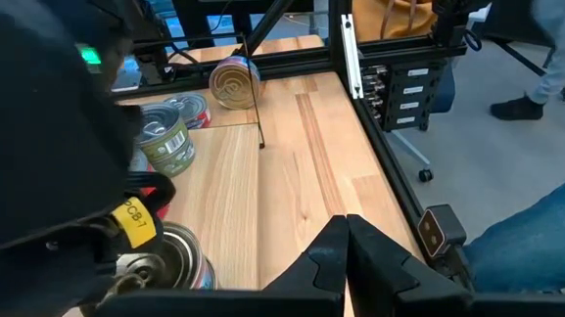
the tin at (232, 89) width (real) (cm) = 8.5
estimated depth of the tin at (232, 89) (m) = 0.549
